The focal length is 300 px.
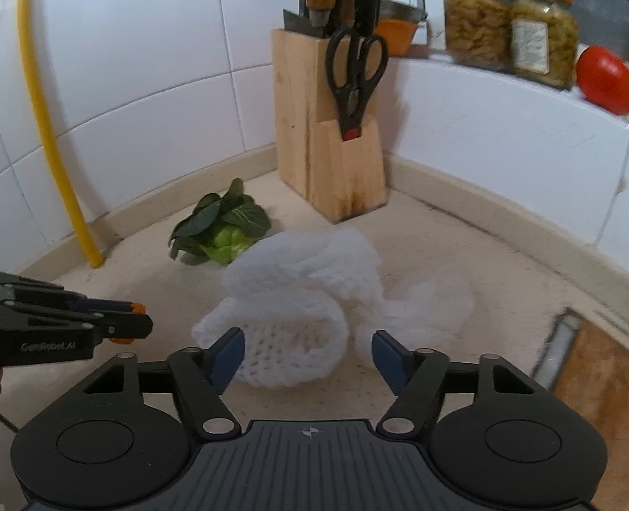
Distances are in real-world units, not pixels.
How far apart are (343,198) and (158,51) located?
0.995 feet

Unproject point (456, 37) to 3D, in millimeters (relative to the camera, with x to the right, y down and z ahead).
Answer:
(155, -241, 243)

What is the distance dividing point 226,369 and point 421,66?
343mm

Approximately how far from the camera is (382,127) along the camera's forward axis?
1.204ft

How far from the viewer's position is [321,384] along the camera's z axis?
18.6 centimetres

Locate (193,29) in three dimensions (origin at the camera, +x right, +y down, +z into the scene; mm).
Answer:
(-156, -299, 294)

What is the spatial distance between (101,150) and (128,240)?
0.128 meters

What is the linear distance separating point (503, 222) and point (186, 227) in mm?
313

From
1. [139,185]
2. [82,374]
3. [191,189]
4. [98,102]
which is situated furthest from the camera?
[191,189]

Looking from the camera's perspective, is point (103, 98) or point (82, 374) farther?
point (103, 98)

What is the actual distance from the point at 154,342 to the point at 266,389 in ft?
0.357

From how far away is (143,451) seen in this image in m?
0.042

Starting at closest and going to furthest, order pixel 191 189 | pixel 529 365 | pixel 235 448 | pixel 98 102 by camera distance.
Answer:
pixel 235 448
pixel 529 365
pixel 98 102
pixel 191 189

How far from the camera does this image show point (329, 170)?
305 millimetres

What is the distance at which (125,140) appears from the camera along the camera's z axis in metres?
0.316

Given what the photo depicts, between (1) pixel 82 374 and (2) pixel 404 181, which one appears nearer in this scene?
(1) pixel 82 374

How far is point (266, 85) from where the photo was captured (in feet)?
1.319

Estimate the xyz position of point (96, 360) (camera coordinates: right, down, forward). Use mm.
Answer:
(-193, 91, 206)

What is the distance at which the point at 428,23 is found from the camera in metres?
0.327

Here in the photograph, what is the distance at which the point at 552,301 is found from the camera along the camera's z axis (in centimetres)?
21.1

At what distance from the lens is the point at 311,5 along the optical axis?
19.0 centimetres

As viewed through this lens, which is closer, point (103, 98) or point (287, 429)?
point (287, 429)

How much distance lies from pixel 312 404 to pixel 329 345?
4.5 centimetres
